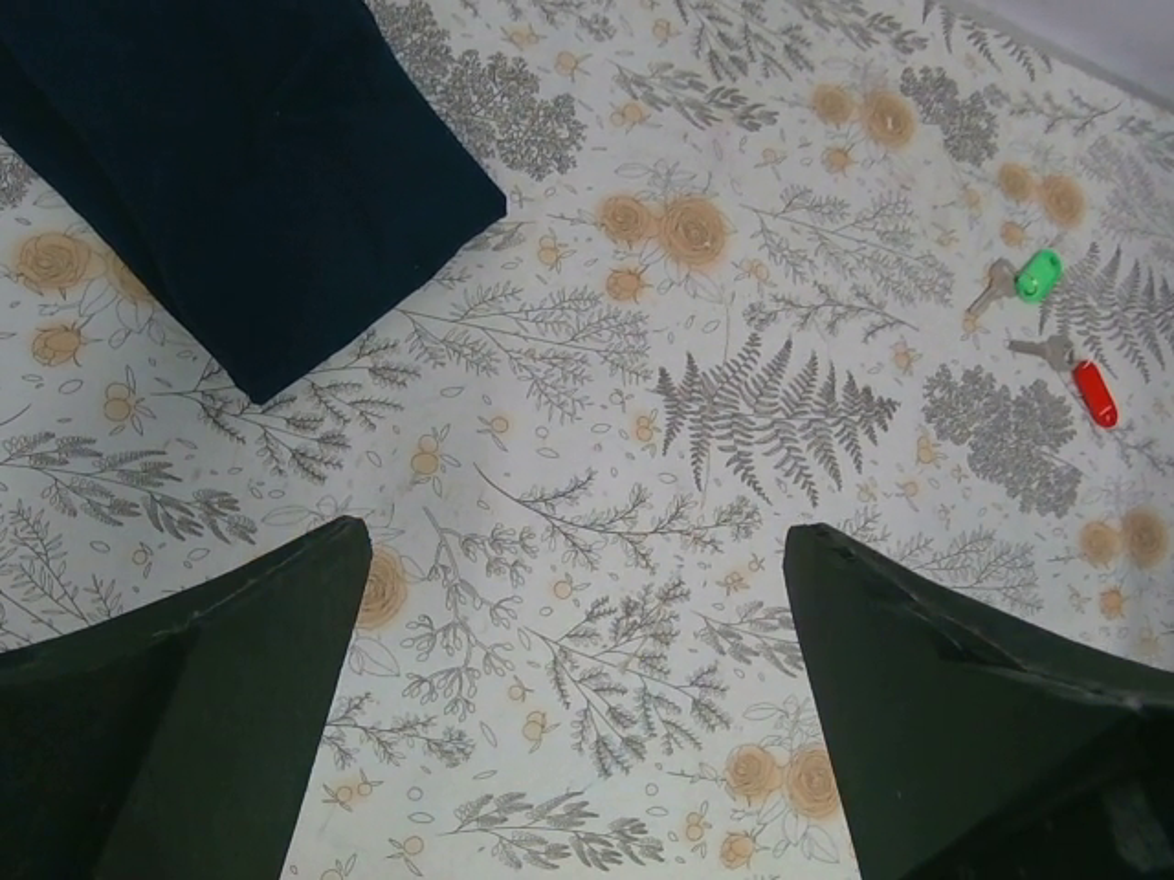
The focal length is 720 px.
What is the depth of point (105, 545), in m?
0.31
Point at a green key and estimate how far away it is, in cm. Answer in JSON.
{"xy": [1041, 274], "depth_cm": 47.4}
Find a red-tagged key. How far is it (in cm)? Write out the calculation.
Location: (1086, 374)
Opposite edges: (1079, 362), (1111, 426)
Size in pixels = √((1111 - 1079)² + (426 - 362)²) = 72 px
Actual size ≈ 4.8 cm
Depth = focal length × actual size / size in pixels = 720 × 4.8 / 72 = 48.0 cm
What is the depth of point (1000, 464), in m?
0.45
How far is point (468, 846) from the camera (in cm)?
33.2
